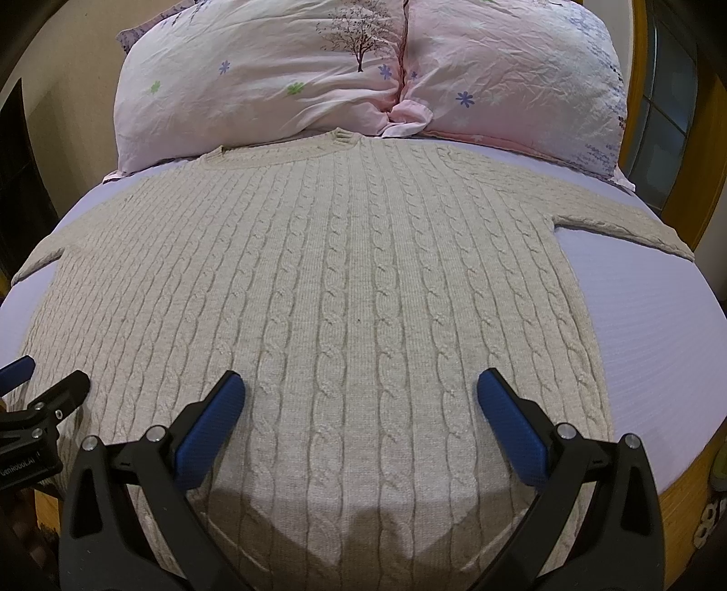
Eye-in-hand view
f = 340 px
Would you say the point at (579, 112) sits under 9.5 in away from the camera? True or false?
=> false
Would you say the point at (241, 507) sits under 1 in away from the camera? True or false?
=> false
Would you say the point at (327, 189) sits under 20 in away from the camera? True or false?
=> true
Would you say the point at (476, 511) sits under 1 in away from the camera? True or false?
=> false
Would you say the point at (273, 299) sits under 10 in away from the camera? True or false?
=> true
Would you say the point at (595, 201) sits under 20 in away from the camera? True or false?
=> true
